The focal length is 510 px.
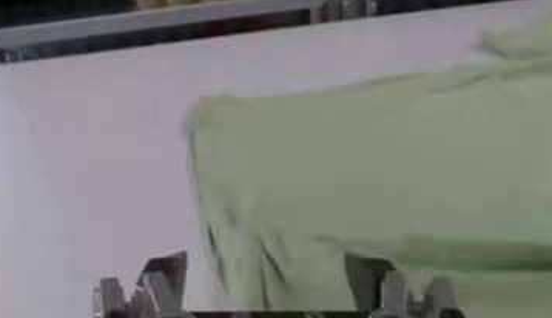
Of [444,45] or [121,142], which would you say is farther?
[444,45]

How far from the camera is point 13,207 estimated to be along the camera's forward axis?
0.388 meters

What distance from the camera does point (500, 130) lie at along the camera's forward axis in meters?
0.435

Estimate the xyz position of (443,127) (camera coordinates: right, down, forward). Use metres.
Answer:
(0.142, -0.027, 0.447)

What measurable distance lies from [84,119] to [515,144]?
39.6cm

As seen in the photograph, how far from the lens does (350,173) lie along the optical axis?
39.9 centimetres

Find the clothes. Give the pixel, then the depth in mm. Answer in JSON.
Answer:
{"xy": [467, 184], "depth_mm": 379}

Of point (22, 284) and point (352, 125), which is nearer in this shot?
point (22, 284)

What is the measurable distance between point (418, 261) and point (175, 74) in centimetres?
36.9

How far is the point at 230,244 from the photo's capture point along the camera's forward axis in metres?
0.336

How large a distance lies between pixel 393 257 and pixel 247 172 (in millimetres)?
137

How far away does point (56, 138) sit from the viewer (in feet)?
1.567

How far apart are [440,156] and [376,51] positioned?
227 mm

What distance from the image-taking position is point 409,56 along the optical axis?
1.904 feet

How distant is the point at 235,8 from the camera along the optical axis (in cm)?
110.8

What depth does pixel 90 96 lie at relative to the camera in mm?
551

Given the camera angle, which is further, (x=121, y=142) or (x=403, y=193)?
(x=121, y=142)

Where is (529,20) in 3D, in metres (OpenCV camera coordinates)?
(0.310, -0.170, 0.643)
